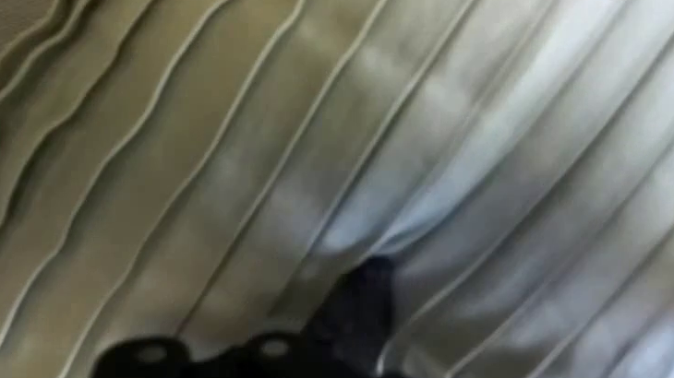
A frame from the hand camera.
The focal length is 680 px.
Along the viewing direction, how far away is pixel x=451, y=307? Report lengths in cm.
approximately 15.0 centimetres

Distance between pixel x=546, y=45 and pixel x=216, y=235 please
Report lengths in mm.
approximately 78 millimetres

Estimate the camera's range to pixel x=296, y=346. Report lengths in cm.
approximately 11.3 centimetres

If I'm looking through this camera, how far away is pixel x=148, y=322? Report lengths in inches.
approximately 5.7 inches

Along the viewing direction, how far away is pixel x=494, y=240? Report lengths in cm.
approximately 14.7 centimetres

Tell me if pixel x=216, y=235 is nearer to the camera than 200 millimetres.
yes

